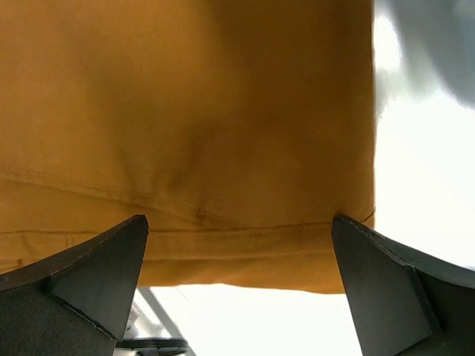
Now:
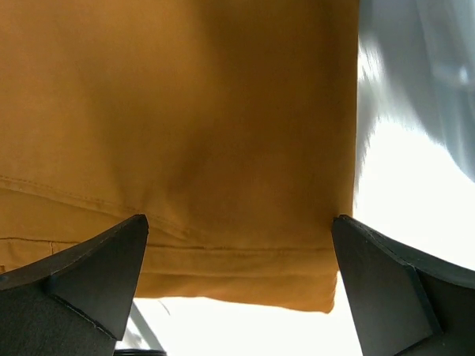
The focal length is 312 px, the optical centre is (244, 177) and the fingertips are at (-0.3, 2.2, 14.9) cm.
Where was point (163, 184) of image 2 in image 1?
[172, 166]
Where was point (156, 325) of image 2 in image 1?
[174, 315]
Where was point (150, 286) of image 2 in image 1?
[166, 273]
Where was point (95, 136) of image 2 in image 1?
[97, 122]
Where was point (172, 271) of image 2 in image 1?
[188, 257]
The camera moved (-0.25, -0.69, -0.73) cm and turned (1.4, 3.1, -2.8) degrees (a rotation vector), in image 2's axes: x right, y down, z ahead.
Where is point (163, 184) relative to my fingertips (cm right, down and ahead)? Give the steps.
Match in image 1: (172, 166)
Lens distortion: small
Without the rotation = (172, 166) rotated by (-1.4, -3.1, 2.8) degrees = (154, 170)
Disparity in y = 170 - 184 = -14 px
Pixels from centre = 170 - 177 = -7 px
Depth = (focal length * move down - pixels from centre * move ahead) / disparity = (312 * (-0.69) - (-7) * (-0.73)) / (-14) = (-215.28 - 5.11) / (-14) = -220.39 / (-14) = 15.7 cm
Right of the camera = (x - centre x) * depth / focal length = (163 - 244) * 15.7 / 312 = -4.1 cm
Down from the camera = (y - centre y) * depth / focal length = (184 - 177) * 15.7 / 312 = 0.4 cm
Offset = (right, down, depth) - fingertips = (-4.1, 0.4, 15.7) - (-0.3, 2.2, 14.9) = (-3.8, -1.8, 0.8) cm
Would closing now pinch that exact spot? no
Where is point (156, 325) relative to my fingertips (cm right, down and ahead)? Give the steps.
Match in image 1: (174, 315)
Lens distortion: small
Without the rotation = (174, 315) rotated by (-1.4, -3.1, 2.8) degrees = (148, 322)
Disparity in x = 148 - 156 = -8 px, too small to triangulate
Depth by eye: about 24.2 cm
Right of the camera = (x - centre x) * depth / focal length = (156 - 244) * 24.2 / 312 = -6.8 cm
Down from the camera = (y - centre y) * depth / focal length = (325 - 177) * 24.2 / 312 = 11.5 cm
Offset = (right, down, depth) - fingertips = (-6.8, 11.5, 24.2) - (-0.3, 2.2, 14.9) = (-6.5, 9.3, 9.3) cm
Would closing now pinch that exact spot? no
